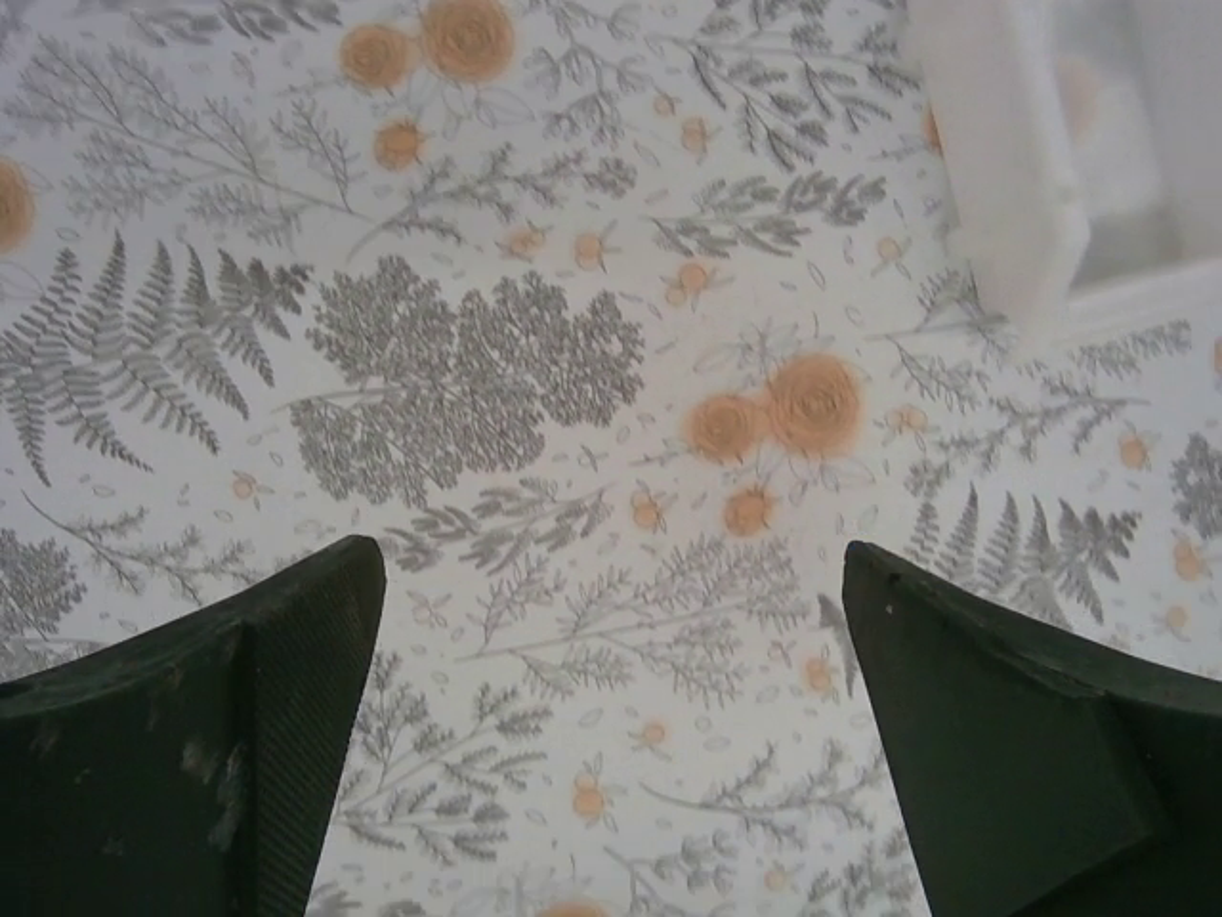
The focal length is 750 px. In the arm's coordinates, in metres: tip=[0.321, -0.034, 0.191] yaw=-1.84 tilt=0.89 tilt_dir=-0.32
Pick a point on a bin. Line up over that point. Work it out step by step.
Bin: at (993, 172)
Spot straight below the gripper: (588, 510)
Error right in the image: about 0.162 m
Error up in the image: about 0.136 m
Image right, in the arm's axes = (cos(yaw), sin(yaw)) = (cos(-1.84), sin(-1.84)) = (-0.266, -0.964)
Image up, in the arm's axes = (-sin(yaw), cos(yaw)) = (0.964, -0.266)
Move = error right * image right + error up * image up = 0.162 * (-0.266, -0.964) + 0.136 * (0.964, -0.266) = (0.088, -0.192) m
New position = tip + move = (0.321, -0.034) + (0.088, -0.192) = (0.409, -0.226) m
Distance to move = sqrt(0.088^2 + (-0.192)^2) = 0.211 m
Lined up already (within 0.02 m)? 0.211 >= 0.02, so no
